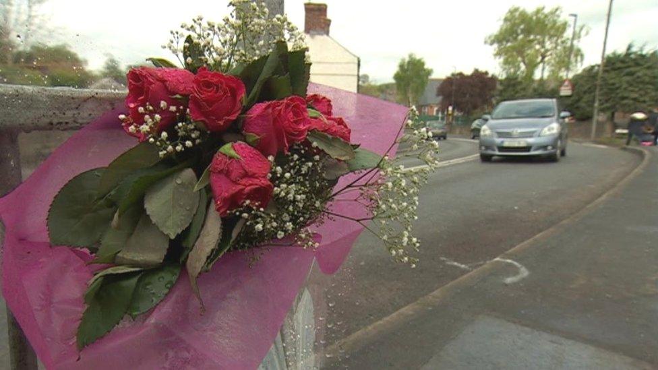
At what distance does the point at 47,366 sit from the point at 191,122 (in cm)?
61

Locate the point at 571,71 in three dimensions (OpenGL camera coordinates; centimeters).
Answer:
(2469, 1154, -5031)

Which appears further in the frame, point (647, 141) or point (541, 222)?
point (647, 141)

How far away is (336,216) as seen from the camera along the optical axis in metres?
1.31

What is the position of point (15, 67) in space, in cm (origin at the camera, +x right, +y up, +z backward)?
(-88, 33, -138)

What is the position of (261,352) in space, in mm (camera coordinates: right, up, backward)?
(-144, -360, -1060)

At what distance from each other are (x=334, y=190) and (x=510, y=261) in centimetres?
386

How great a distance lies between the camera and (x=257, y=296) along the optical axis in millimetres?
1079

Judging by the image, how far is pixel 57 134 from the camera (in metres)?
1.47

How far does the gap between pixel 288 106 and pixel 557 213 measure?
21.5 ft

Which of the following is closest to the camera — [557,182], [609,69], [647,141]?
[557,182]

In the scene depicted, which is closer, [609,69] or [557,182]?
[557,182]

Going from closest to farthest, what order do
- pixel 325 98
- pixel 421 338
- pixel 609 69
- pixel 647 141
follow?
pixel 325 98 → pixel 421 338 → pixel 647 141 → pixel 609 69

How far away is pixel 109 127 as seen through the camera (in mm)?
1233

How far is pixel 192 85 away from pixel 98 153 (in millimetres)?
331

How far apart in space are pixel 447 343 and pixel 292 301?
223 centimetres

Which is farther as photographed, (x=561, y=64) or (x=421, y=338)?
(x=561, y=64)

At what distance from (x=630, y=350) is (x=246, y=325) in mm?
2868

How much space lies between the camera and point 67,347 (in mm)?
1049

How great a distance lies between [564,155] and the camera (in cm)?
1441

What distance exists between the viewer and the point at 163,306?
3.29 feet

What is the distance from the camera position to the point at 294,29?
1.34 m

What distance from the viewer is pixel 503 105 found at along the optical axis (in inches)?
548
